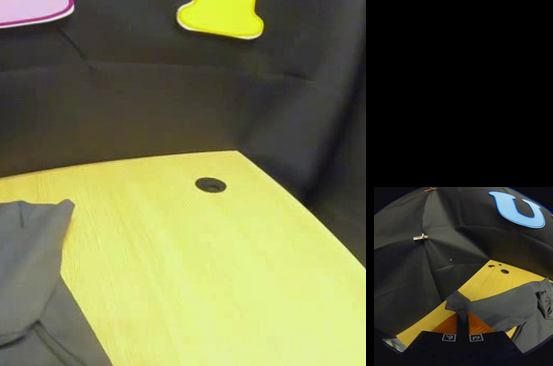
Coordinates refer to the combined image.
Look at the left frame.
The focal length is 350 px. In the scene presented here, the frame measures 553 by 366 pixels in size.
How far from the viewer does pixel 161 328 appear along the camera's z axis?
12.43 inches

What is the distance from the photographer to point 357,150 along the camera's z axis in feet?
2.189

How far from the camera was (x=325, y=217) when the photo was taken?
750 millimetres

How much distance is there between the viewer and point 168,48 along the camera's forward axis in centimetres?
51.4

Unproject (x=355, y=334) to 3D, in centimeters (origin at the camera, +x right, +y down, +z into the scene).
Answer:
(21.6, 17.4, 32.7)

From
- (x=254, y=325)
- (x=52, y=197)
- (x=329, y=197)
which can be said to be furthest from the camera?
(x=329, y=197)

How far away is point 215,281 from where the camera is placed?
389 millimetres

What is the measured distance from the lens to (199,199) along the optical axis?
562 millimetres

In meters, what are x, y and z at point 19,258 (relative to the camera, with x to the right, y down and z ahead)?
(-0.188, 0.096, 0.351)

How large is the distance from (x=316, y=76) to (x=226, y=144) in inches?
10.66

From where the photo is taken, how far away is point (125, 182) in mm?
599

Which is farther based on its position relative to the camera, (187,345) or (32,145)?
(32,145)

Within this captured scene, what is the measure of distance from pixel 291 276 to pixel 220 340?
0.148m

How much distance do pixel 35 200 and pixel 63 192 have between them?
5.0cm

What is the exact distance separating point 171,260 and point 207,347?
0.472 feet

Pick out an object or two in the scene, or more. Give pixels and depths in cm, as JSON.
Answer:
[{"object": "wooden table", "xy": [281, 323], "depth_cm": 33.6}]

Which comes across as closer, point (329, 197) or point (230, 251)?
point (230, 251)

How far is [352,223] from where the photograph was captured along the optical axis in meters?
0.695
